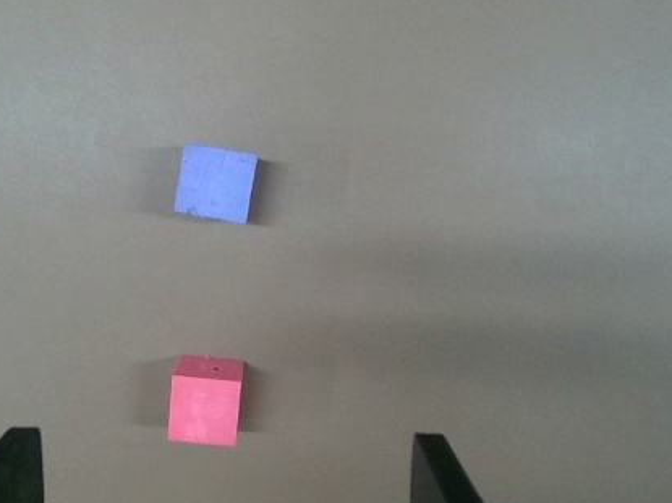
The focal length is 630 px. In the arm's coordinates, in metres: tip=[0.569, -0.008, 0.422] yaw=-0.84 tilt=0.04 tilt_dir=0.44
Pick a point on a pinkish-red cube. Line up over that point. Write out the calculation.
Pinkish-red cube: at (206, 382)
Spot straight below the gripper: (252, 277)
Error right in the image ≈ -0.041 m
Error up in the image ≈ -0.084 m
Image right, in the arm's axes = (cos(yaw), sin(yaw)) = (cos(-0.84), sin(-0.84)) = (0.667, -0.745)
Image up, in the arm's axes = (-sin(yaw), cos(yaw)) = (0.745, 0.667)
Move = error right · image right + error up · image up = -0.041 · (0.667, -0.745) + (-0.084) · (0.745, 0.667) = (-0.090, -0.025) m
Target = tip + move = (0.569, -0.008) + (-0.090, -0.025) = (0.479, -0.033) m
Length of the move = √((-0.090)² + (-0.025)²) = 0.093 m
Lined up already (within 0.02 m)? 0.093 ≥ 0.02, so no
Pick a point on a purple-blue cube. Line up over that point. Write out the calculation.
Purple-blue cube: at (217, 177)
Spot straight below the gripper: (252, 277)
Error right in the image ≈ -0.026 m
Error up in the image ≈ 0.091 m
Image right, in the arm's axes = (cos(yaw), sin(yaw)) = (cos(-0.84), sin(-0.84)) = (0.667, -0.745)
Image up, in the arm's axes = (-sin(yaw), cos(yaw)) = (0.745, 0.667)
Move = error right · image right + error up · image up = -0.026 · (0.667, -0.745) + 0.091 · (0.745, 0.667) = (0.050, 0.080) m
Target = tip + move = (0.569, -0.008) + (0.050, 0.080) = (0.619, 0.072) m
Length of the move = √(0.050² + 0.080²) = 0.094 m
Lined up already (within 0.02 m)? 0.094 ≥ 0.02, so no
